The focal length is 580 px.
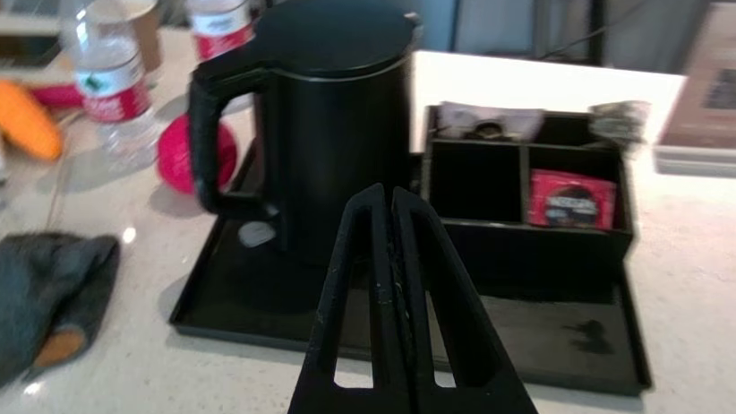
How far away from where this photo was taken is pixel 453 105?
52.0cm

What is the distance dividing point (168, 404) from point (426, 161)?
27.5 cm

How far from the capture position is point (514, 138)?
50.6cm

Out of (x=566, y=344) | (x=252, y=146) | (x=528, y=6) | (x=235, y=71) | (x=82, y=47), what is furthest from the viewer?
(x=528, y=6)

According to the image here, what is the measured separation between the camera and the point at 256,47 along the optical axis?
39.6 cm

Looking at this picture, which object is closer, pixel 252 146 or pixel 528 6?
pixel 252 146

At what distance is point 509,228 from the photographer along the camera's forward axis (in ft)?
1.483

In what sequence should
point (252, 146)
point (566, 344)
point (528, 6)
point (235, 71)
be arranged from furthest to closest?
1. point (528, 6)
2. point (252, 146)
3. point (566, 344)
4. point (235, 71)

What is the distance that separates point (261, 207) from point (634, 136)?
0.307m

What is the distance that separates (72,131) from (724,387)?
662mm

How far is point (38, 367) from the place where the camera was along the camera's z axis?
42.4 centimetres

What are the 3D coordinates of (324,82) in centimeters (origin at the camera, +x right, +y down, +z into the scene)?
(-2.9, -8.1, 38.6)

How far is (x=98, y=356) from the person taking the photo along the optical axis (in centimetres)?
43.5

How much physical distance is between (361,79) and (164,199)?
0.894ft

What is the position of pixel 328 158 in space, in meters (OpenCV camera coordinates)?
(-0.030, -0.035, 0.427)

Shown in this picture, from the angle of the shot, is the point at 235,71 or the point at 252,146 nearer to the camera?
the point at 235,71

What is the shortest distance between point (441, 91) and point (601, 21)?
1005 millimetres

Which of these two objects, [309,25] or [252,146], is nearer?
[309,25]

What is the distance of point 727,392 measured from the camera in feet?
1.348

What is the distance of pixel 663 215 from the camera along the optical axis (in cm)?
53.1

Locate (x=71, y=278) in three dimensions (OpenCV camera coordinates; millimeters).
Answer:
(-240, 57, 455)

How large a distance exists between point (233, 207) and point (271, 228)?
0.051 metres

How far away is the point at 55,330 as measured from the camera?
1.434ft
